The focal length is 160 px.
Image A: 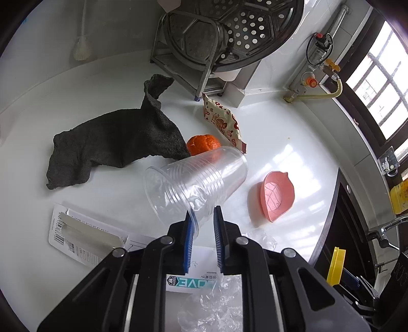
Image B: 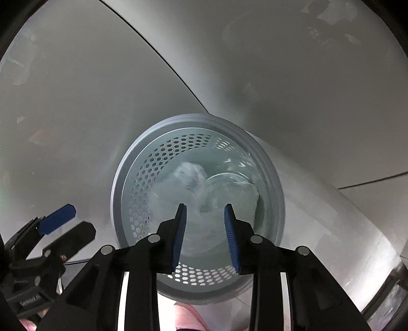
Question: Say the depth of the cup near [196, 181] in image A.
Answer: I'd say 12.1 cm.

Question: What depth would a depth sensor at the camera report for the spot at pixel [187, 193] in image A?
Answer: 11.1 cm or so.

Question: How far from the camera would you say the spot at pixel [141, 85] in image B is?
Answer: It's about 20.3 cm away.

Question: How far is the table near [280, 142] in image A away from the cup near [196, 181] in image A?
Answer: Around 27.1 cm.

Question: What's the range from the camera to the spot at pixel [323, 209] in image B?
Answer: 28.6 cm or so.

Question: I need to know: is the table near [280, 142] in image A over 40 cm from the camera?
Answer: No

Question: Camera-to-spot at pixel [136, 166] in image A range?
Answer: The camera is 18.8 cm from the spot at pixel [136, 166] in image A.

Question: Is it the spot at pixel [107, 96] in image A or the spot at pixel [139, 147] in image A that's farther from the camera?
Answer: The spot at pixel [107, 96] in image A, it's more distant.

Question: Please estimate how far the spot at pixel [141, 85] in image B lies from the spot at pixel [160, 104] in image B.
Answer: ~5.8 cm

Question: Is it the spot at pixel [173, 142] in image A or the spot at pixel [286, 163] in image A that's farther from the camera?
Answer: The spot at pixel [286, 163] in image A is farther.

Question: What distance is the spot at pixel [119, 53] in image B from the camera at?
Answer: The spot at pixel [119, 53] in image B sits about 13.9 cm away.

